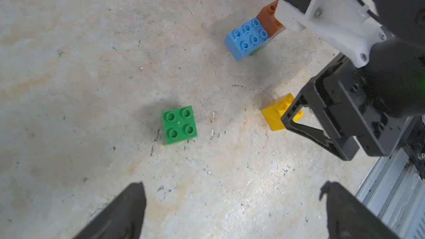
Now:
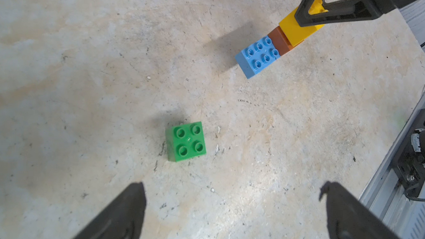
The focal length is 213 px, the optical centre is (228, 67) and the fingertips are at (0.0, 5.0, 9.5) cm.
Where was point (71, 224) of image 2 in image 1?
[73, 206]
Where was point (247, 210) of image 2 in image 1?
[245, 191]
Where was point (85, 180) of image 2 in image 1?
[85, 165]
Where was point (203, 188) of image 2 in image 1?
[199, 171]
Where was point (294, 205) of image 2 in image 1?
[294, 186]
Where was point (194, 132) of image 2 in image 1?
[184, 116]
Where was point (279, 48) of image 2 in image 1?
[268, 29]
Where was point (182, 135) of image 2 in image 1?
[172, 118]
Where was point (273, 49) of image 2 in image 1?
[262, 30]
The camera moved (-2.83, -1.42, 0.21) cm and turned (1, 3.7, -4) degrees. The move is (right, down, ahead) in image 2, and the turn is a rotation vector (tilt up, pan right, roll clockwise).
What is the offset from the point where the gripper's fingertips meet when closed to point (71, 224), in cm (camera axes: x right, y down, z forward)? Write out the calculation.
In image 1: (73, 206)
Lens distortion: small
Without the rotation = (73, 206) rotated by (-1, -3.7, 4) degrees = (39, 207)
Parallax in x = 39 − 71 = -32 px
Pixels from centre = 39 − 228 = -189 px
Depth = (focal length × move right − pixels from centre × move ahead) / parallax = (213 × (-2.83) − (-189) × 0.21) / (-32) = (-602.79 − (-39.69)) / (-32) = -563.1 / (-32) = 17.6 cm
Right of the camera ≈ -13.1 cm
Down from the camera ≈ 12.1 cm
From the fingertips = (right, down, depth) − fingertips = (-13.1, 12.1, 17.6) − (0.0, 5.0, 9.5) = (-13.1, 7.1, 8.1) cm
Between the fingers? no
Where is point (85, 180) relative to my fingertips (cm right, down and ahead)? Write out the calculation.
In image 1: (85, 165)
Lens distortion: small
Without the rotation = (85, 165) rotated by (-1, -3.7, 4) degrees = (56, 163)
Parallax in x = 56 − 85 = -29 px
Pixels from centre = 56 − 228 = -172 px
Depth = (focal length × move right − pixels from centre × move ahead) / parallax = (213 × (-2.83) − (-172) × 0.21) / (-29) = (-602.79 − (-36.12)) / (-29) = -566.67 / (-29) = 19.5 cm
Right of the camera ≈ -13.1 cm
Down from the camera ≈ 9.7 cm
From the fingertips = (right, down, depth) − fingertips = (-13.1, 9.7, 19.5) − (0.0, 5.0, 9.5) = (-13.1, 4.7, 10.0) cm
Between the fingers? no
